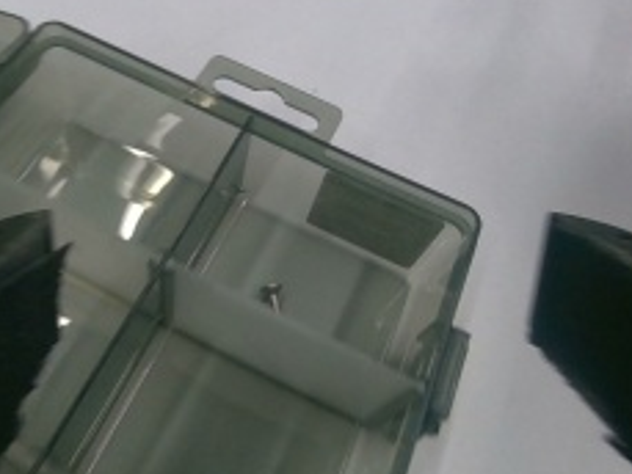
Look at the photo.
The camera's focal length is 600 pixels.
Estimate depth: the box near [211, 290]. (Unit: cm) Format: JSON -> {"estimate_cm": 13.6}
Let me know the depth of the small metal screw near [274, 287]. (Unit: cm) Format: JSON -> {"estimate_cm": 18.1}
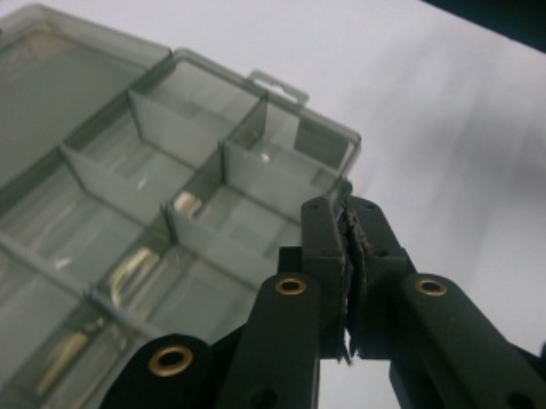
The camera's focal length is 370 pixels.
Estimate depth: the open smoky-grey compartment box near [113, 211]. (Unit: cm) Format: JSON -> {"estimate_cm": 22.4}
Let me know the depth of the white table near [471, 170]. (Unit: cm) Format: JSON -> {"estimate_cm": 26.6}
